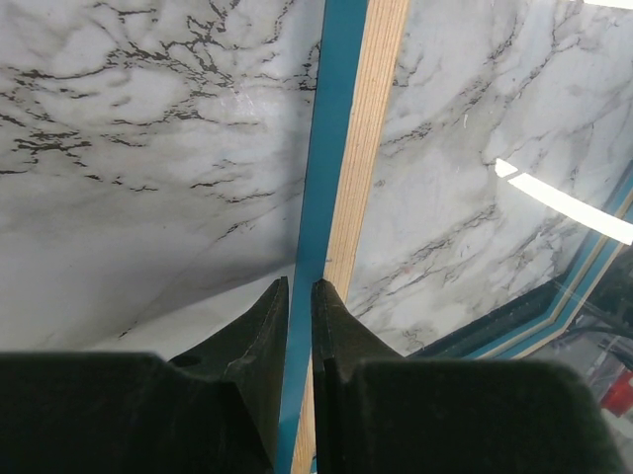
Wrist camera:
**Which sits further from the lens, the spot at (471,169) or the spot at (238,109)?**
spot at (471,169)

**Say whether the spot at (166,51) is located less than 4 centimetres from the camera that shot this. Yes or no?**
no

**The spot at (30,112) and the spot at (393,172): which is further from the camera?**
spot at (393,172)

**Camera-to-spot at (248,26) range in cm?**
10.4

